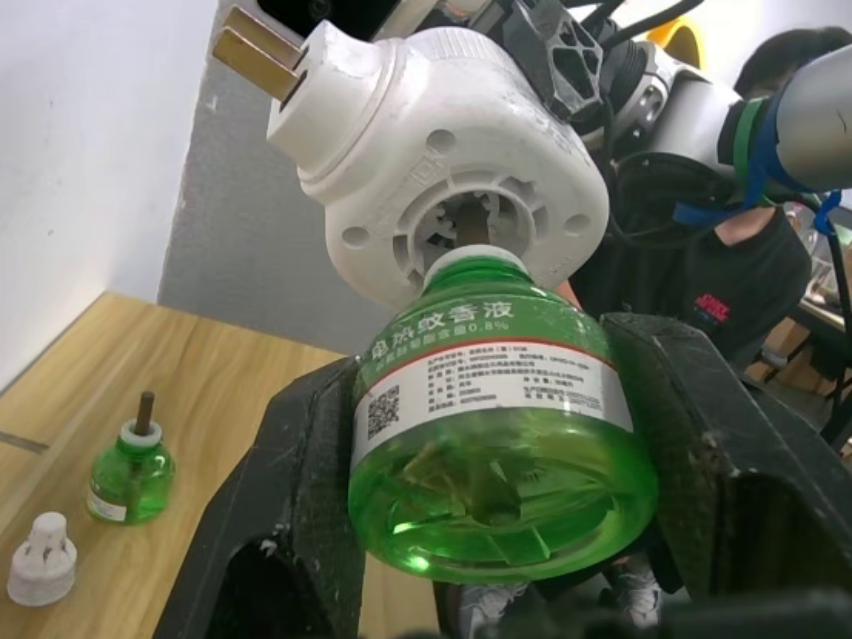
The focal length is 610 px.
Which is nearest the camera out of the bottle and the heater?
bottle

